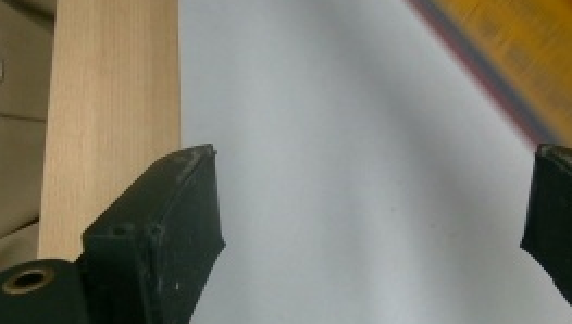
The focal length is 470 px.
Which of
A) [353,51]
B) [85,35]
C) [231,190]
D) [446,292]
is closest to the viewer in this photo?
[446,292]

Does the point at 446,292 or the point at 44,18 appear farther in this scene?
the point at 44,18

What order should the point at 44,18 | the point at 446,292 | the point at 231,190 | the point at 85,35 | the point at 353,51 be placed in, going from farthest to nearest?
the point at 44,18
the point at 85,35
the point at 353,51
the point at 231,190
the point at 446,292

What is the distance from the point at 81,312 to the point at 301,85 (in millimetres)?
185

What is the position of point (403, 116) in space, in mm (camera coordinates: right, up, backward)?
(57, 22, -224)

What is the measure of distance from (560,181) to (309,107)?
15.7 cm

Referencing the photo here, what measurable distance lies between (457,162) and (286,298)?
0.325 ft

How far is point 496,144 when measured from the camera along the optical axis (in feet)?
0.700

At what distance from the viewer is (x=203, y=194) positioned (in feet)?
0.310

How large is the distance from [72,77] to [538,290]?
0.255 metres

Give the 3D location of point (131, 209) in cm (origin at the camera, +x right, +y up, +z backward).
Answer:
(-2.4, -0.8, -7.8)

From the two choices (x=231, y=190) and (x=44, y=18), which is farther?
(x=44, y=18)

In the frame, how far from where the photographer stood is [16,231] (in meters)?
0.247

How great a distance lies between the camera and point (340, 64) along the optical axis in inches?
9.42

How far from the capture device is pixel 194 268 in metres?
0.090

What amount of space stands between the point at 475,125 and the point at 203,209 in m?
0.166

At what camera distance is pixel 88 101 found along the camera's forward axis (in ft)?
0.862

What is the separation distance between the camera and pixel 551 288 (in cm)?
18.6

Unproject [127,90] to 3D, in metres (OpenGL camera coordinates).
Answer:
(-0.083, 0.038, -0.263)

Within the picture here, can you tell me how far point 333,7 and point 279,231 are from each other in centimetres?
12.5

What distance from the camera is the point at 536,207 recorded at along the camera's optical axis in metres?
0.091

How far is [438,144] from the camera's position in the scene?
0.217 meters
